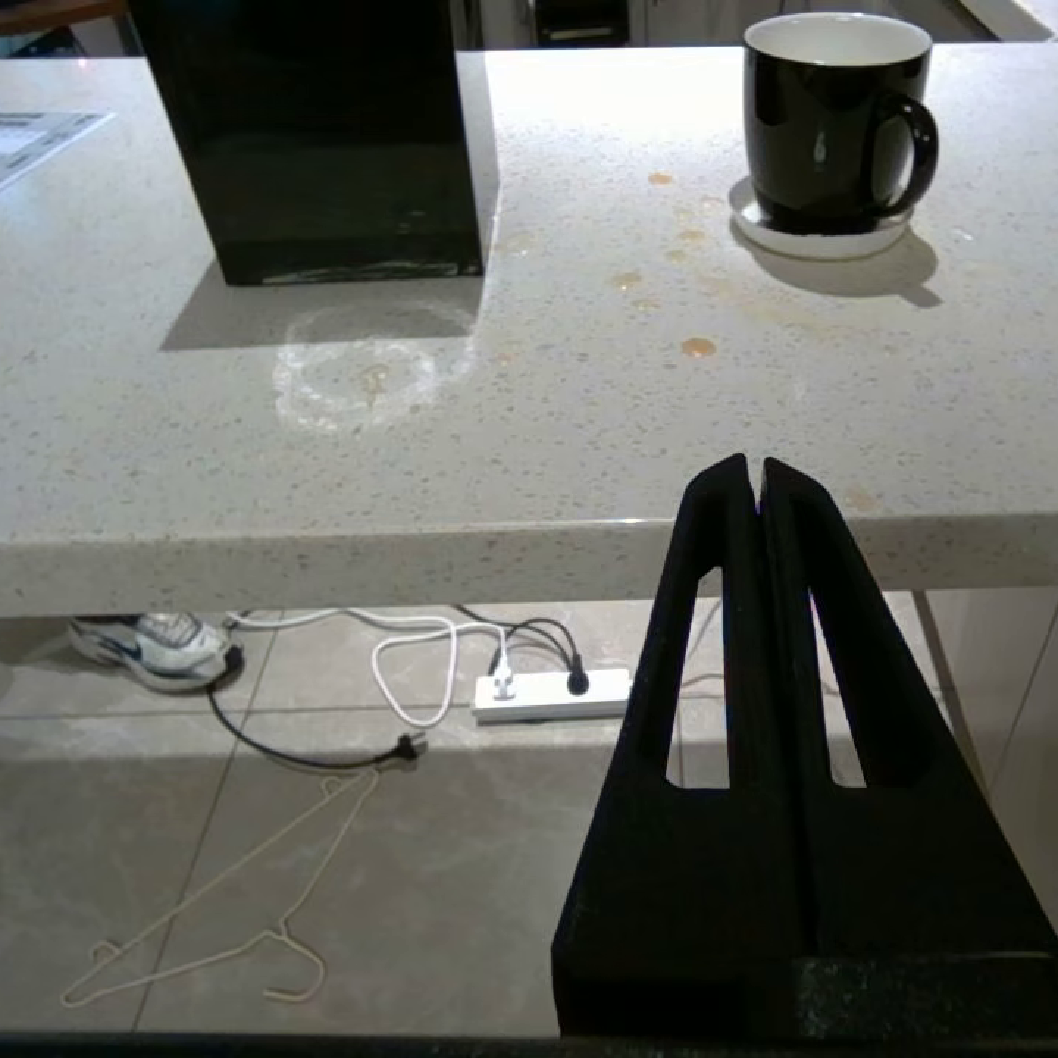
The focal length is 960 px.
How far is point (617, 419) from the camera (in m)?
0.404
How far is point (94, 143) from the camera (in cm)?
65.1
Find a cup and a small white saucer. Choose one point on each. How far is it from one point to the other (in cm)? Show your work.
Cup: pixel (838, 122), depth ≈ 45.9 cm
Small white saucer: pixel (819, 247), depth ≈ 50.3 cm
Gap in the image plane ≈ 4.7 cm
Depth gap = 50.3 − 45.9 = 4.4 cm
Distance = √(gap in the image plane² + depth gap²) = √(4.7² + 4.4²) = 6.4 cm
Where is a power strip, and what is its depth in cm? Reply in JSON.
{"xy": [544, 700], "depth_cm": 135.8}
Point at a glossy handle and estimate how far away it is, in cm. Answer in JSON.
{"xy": [902, 108], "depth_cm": 45.3}
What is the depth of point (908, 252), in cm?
51.4
